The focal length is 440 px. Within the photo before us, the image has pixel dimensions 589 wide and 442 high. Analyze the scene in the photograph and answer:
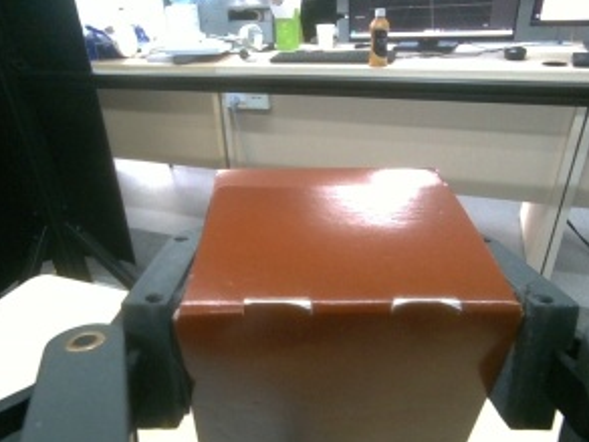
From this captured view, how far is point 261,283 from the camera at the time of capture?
0.234 ft

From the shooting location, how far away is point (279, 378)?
75mm

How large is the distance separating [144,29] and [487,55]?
1428 mm

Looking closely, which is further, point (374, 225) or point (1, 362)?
point (1, 362)

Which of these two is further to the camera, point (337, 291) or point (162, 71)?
point (162, 71)

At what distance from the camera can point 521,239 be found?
1834 millimetres

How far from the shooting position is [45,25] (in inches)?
45.49

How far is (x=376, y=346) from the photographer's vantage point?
72 mm

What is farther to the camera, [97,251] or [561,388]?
[97,251]

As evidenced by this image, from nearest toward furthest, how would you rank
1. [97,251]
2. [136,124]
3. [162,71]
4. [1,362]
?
[1,362] < [162,71] < [97,251] < [136,124]

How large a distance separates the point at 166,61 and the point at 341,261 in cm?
174.2

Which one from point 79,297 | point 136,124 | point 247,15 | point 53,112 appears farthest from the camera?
point 247,15

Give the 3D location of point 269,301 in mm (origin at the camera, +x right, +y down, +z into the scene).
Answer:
(-4, 13, 68)

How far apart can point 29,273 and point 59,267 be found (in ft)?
0.34

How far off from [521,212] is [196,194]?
1.58m

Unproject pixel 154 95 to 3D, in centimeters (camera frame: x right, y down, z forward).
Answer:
(-54.0, -48.1, 168.2)

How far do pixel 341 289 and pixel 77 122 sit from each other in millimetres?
1406

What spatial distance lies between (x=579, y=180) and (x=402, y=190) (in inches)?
59.62

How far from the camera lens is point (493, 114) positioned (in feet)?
4.45

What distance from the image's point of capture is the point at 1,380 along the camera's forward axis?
0.46 m

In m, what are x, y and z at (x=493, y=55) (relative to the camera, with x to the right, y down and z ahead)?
(0.672, -0.559, 1.497)

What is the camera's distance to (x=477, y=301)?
0.07 meters

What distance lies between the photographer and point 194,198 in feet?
7.50
